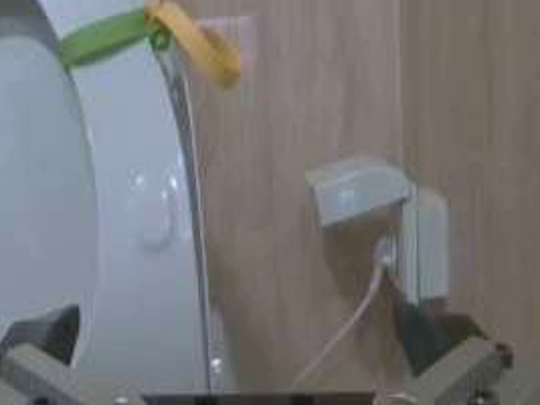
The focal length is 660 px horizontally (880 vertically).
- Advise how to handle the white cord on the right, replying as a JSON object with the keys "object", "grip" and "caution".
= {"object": "white cord", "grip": "hold the plug body rather than the cord", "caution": "keep it dry and don't yank the cord, as it may be live"}
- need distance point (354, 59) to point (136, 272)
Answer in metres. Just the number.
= 0.50
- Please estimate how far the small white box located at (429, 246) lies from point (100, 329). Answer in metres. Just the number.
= 0.44
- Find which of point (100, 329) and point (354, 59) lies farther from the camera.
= point (354, 59)
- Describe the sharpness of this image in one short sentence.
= The image is soft and blurry, with little fine detail.
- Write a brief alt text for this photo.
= Gripper near a plugged-in cord on a wood-look wall
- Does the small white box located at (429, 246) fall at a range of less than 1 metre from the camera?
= Yes
